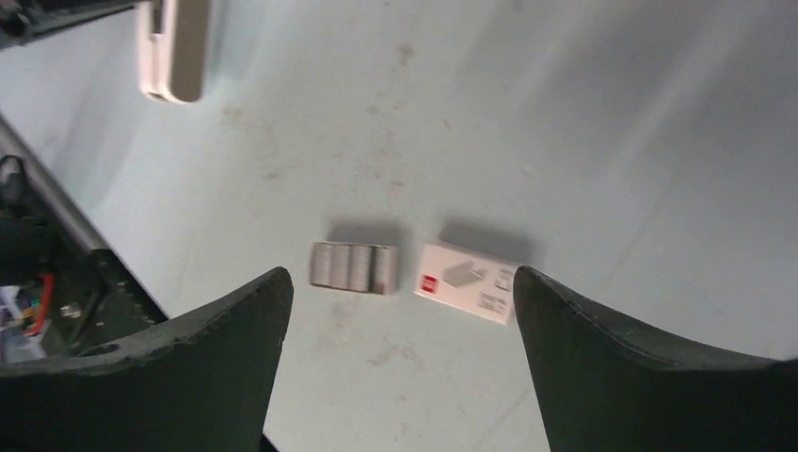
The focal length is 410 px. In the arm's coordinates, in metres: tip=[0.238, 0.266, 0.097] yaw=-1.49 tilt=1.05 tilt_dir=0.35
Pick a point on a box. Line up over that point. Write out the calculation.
Box: pixel (464, 280)
Where the gripper would land: (459, 273)
Error right in the picture ≈ 0.003 m
Error up in the picture ≈ -0.003 m
Picture right, in the arm's axes = (cos(yaw), sin(yaw)) = (cos(-1.49), sin(-1.49)) = (0.081, -0.997)
Picture up, in the arm's axes = (-sin(yaw), cos(yaw)) = (0.997, 0.081)
Move = error right × picture right + error up × picture up = 0.003 × (0.081, -0.997) + (-0.003) × (0.997, 0.081) = (-0.003, -0.003) m
Goal = tip + move = (0.238, 0.266) + (-0.003, -0.003) = (0.235, 0.263) m
Length of the move = √((-0.003)² + (-0.003)²) = 0.004 m
Lined up to begin with (within 0.02 m)? 0.004 < 0.02, so yes
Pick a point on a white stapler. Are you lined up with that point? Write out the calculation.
White stapler: pixel (173, 19)
Where the gripper would land: (459, 273)
Error right in the picture ≈ -0.175 m
Error up in the picture ≈ 0.167 m
Picture right, in the arm's axes = (cos(yaw), sin(yaw)) = (cos(-1.49), sin(-1.49)) = (0.081, -0.997)
Picture up, in the arm's axes = (-sin(yaw), cos(yaw)) = (0.997, 0.081)
Move = error right × picture right + error up × picture up = -0.175 × (0.081, -0.997) + 0.167 × (0.997, 0.081) = (0.152, 0.188) m
Goal = tip + move = (0.238, 0.266) + (0.152, 0.188) = (0.390, 0.454) m
Length of the move = √(0.152² + 0.188²) = 0.242 m
Lined up (within 0.02 m)? 0.242 ≥ 0.02, so no
